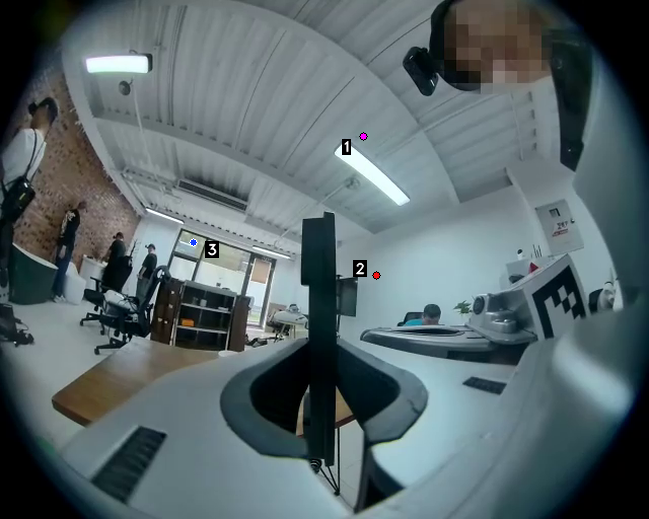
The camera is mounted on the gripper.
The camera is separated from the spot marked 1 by 4.8 feet.
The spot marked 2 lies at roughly 9.2 feet from the camera.
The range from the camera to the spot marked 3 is 12.9 feet.
